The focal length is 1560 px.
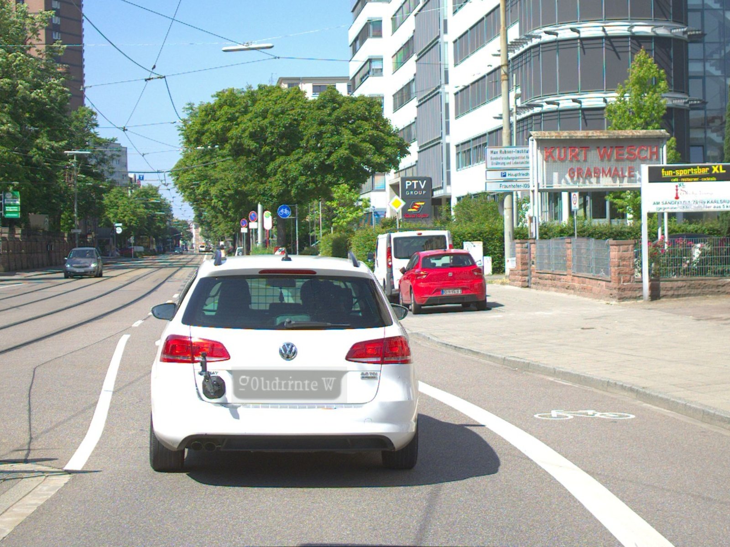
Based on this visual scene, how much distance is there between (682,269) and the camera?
3377 centimetres

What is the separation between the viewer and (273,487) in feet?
31.4

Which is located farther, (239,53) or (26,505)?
(239,53)

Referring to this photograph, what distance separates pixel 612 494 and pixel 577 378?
878 centimetres

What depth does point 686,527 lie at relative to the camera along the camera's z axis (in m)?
8.38

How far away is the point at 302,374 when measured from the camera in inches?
369

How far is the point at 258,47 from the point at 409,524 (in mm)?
45020

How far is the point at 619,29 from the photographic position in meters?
68.2

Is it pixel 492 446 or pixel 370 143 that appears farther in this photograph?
pixel 370 143

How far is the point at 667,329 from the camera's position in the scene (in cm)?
2402

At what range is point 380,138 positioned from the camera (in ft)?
243

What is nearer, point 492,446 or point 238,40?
point 492,446

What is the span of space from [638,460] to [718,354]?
869 cm

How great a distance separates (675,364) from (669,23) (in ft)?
172

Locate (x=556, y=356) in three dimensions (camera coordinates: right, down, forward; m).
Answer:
(2.49, 1.07, 20.28)

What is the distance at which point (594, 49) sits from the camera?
227 ft

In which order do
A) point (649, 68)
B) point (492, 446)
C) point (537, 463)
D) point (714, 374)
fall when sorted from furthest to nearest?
point (649, 68), point (714, 374), point (492, 446), point (537, 463)

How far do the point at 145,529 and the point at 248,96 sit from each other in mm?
68844

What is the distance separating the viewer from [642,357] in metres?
19.5

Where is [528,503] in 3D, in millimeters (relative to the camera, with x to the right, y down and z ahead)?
(957, 1341, 9174)

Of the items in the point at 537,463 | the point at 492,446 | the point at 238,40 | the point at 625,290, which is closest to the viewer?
the point at 537,463

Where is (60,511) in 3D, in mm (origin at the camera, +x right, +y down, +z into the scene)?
(-1712, 1329, 8782)

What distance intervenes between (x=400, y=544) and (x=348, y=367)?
143 cm
